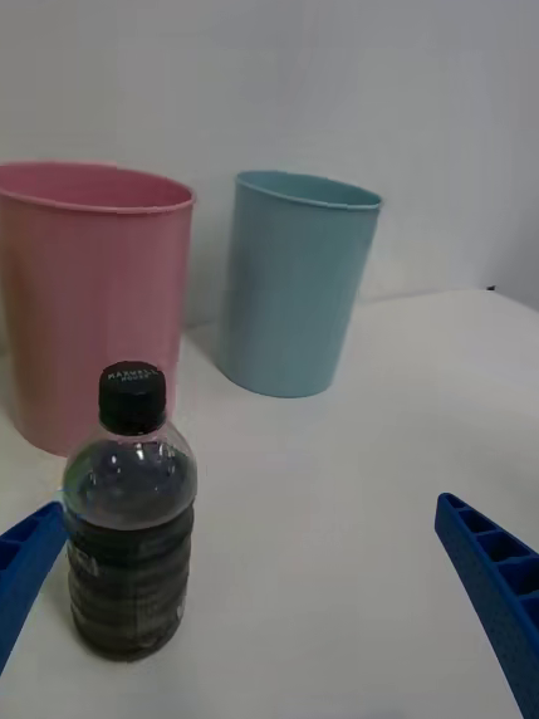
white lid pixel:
no white lid in view
pixel of the bottle:
<128, 523>
camera-to-surface at <190, 649> distance:
29.4 centimeters
